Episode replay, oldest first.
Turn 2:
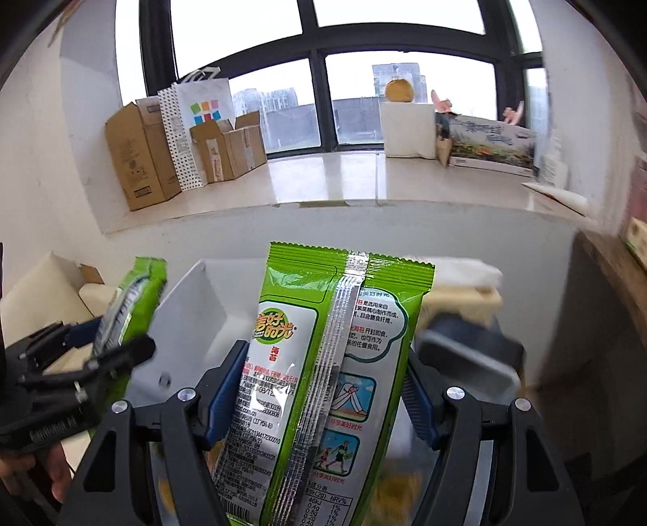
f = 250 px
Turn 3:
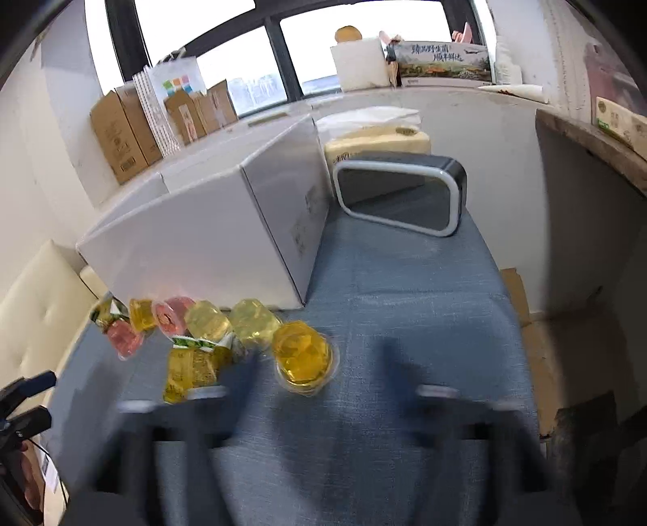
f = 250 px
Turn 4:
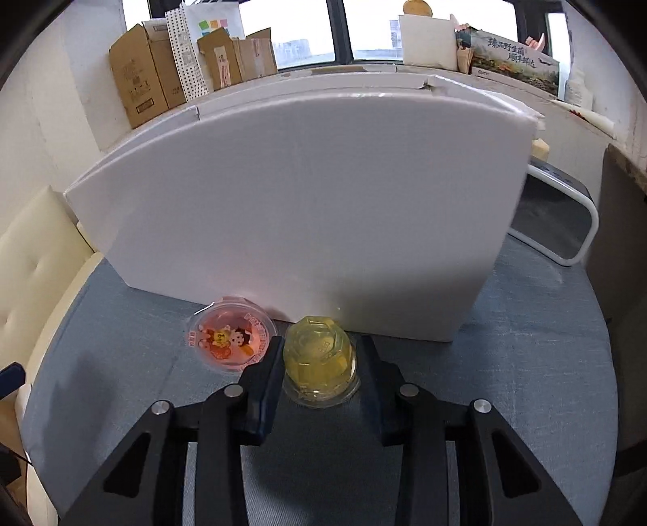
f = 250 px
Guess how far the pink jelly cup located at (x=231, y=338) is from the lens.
about 0.122 m
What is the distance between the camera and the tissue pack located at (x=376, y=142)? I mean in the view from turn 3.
about 0.258 m
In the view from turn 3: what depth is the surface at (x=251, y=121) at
about 0.428 m
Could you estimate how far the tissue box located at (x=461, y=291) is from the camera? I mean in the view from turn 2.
about 0.272 m
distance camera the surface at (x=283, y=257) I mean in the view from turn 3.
about 0.168 m
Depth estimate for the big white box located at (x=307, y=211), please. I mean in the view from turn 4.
about 0.080 m
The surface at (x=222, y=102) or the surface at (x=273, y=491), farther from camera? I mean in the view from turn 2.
the surface at (x=222, y=102)
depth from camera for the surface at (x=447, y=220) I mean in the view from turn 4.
about 0.068 m
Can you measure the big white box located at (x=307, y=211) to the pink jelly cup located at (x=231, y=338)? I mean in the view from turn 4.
about 0.080 m
